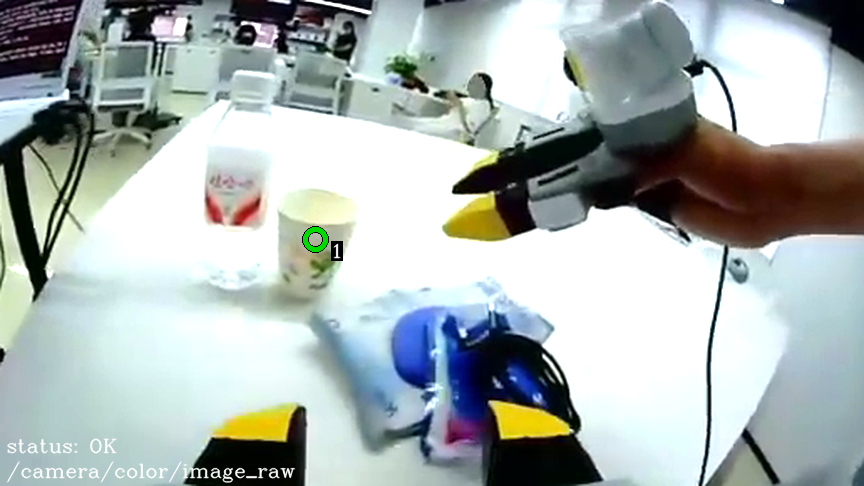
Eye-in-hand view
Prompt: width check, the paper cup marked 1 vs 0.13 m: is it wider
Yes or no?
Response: No.

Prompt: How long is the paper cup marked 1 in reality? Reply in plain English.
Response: 0.095 m end to end.

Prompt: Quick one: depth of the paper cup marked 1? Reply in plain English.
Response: 0.265 m or so.

